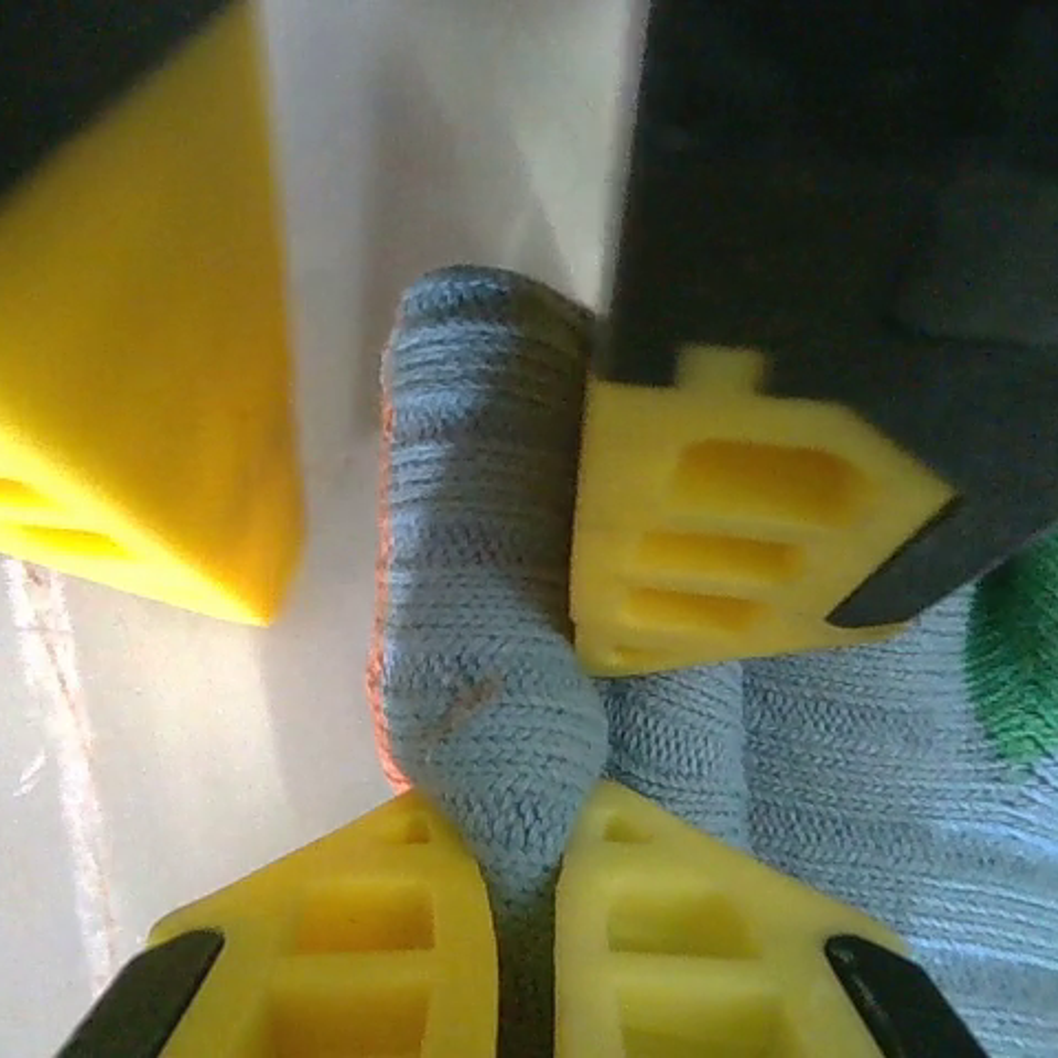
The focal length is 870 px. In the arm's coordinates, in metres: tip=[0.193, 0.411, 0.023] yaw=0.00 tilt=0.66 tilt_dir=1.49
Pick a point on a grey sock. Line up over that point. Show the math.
Grey sock: pixel (474, 574)
Where the gripper would land: (516, 820)
Error right in the image ≈ -0.006 m
Error up in the image ≈ 0.027 m
Image right, in the arm's axes = (cos(yaw), sin(yaw)) = (cos(0.00), sin(0.00)) = (1.000, 0.000)
Image up, in the arm's axes = (-sin(yaw), cos(yaw)) = (0.000, 1.000)
Move = error right × image right + error up × image up = -0.006 × (1.000, 0.000) + 0.027 × (0.000, 1.000) = (-0.006, 0.027) m
Target = tip + move = (0.193, 0.411) + (-0.006, 0.027) = (0.187, 0.438) m
Distance to move = √((-0.006)² + 0.027²) = 0.028 m
Lined up already (within 0.02 m)? 0.028 ≥ 0.02, so no
